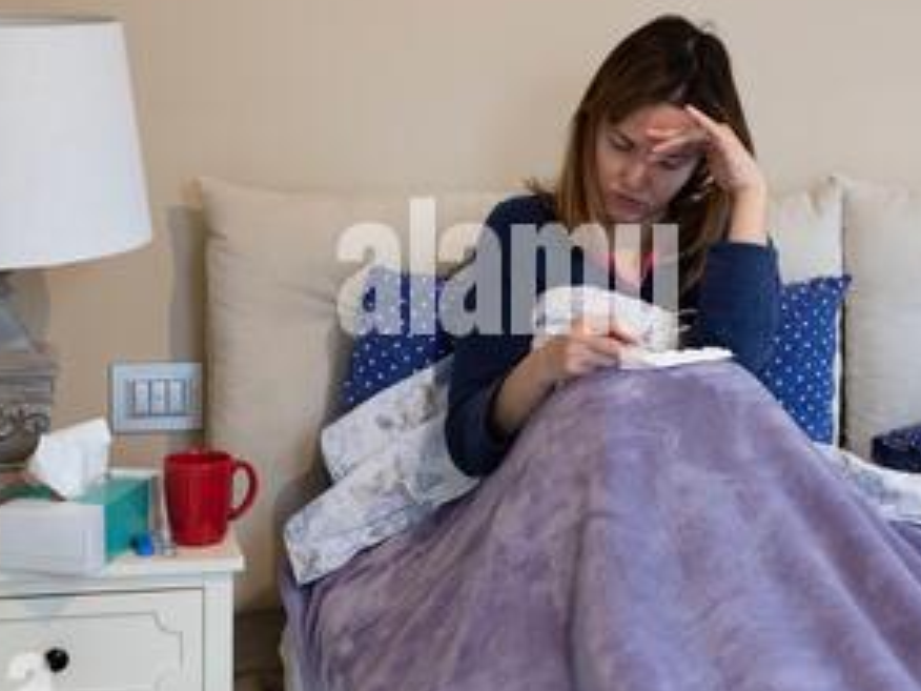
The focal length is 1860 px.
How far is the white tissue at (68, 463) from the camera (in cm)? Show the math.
Edges: (26, 462), (110, 462)
True size: about 9.8 cm
Size in pixels = 110 - 26 = 84 px
Depth = focal length * true size / size in pixels = 1860 * 9.8 / 84 = 217.0 cm
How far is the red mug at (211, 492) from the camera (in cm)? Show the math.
Edges: (207, 448), (207, 547)
True size: about 12.0 cm
Size in pixels = 547 - 448 = 99 px
Depth = focal length * true size / size in pixels = 1860 * 12.0 / 99 = 225.5 cm
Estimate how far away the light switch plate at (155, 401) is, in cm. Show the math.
Edges: (108, 397), (202, 397)
True size: about 13.1 cm
Size in pixels = 202 - 108 = 94 px
Depth = focal length * true size / size in pixels = 1860 * 13.1 / 94 = 259.2 cm
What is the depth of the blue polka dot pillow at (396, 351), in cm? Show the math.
Edges: (338, 402), (453, 340)
True size: about 17.2 cm
Size in pixels = sqrt((453 - 338)^2 + (402 - 340)^2) = 131 px
Depth = focal length * true size / size in pixels = 1860 * 17.2 / 131 = 244.2 cm
